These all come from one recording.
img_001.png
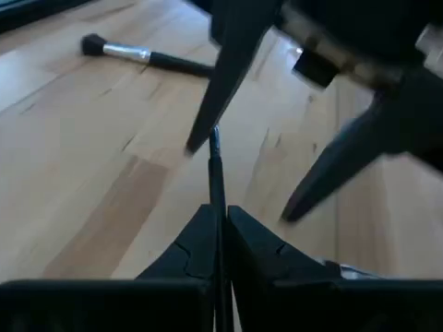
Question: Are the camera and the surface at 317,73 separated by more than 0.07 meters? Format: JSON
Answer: {"answer": true}

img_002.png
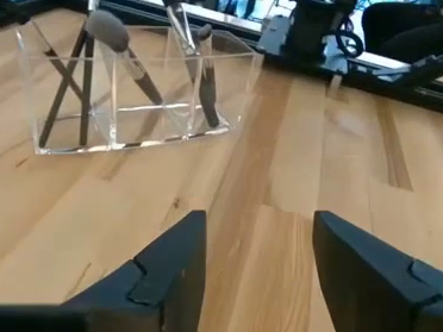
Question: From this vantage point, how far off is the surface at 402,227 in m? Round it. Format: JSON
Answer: {"answer_m": 0.31}

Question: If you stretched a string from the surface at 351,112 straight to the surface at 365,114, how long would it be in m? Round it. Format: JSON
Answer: {"answer_m": 0.02}

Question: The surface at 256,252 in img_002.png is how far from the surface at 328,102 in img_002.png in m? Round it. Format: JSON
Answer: {"answer_m": 0.28}

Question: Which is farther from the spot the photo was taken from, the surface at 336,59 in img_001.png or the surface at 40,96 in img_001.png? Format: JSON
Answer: {"answer": "surface at 40,96 in img_001.png"}

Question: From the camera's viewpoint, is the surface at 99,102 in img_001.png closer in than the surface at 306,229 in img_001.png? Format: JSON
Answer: {"answer": false}

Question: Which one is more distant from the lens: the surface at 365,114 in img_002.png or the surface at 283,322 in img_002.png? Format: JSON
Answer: {"answer": "surface at 365,114 in img_002.png"}

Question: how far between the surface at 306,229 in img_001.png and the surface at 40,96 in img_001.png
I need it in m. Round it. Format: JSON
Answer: {"answer_m": 0.21}

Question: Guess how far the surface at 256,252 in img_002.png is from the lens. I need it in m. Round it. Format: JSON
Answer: {"answer_m": 0.26}

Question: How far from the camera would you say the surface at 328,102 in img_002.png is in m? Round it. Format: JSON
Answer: {"answer_m": 0.48}

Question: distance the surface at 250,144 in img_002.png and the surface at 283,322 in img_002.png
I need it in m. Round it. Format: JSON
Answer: {"answer_m": 0.18}

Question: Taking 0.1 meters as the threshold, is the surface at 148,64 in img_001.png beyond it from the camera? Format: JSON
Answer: {"answer": true}

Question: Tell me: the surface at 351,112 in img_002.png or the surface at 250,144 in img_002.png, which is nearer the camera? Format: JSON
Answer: {"answer": "surface at 250,144 in img_002.png"}

